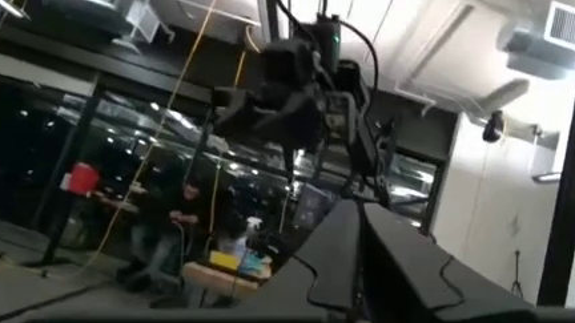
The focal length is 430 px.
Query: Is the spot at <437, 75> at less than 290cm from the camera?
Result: Nope.
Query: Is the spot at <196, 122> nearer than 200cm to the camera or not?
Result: Nope.
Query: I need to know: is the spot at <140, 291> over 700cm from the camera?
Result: Nope.
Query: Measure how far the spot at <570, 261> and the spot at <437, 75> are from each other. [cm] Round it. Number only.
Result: 392
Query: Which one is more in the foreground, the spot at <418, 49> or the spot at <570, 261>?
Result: spot at <570, 261>
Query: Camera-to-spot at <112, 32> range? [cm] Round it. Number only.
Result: 510
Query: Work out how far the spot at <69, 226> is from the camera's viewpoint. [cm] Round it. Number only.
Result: 503
